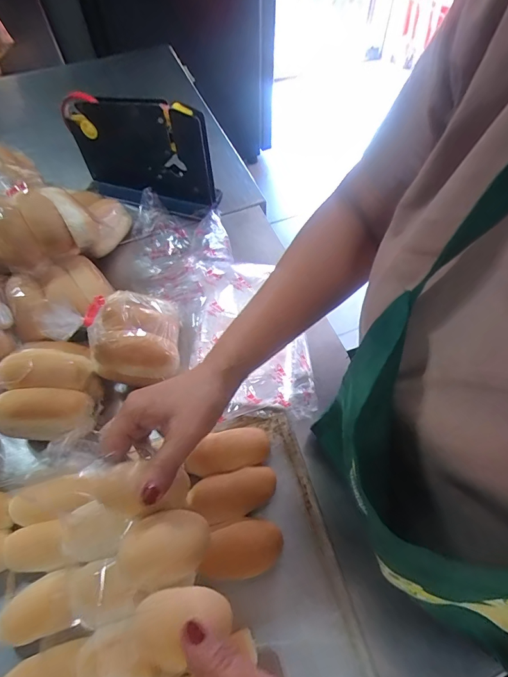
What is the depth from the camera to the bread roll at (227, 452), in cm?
40.1
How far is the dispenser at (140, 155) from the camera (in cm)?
57.6
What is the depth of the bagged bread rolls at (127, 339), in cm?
43.9
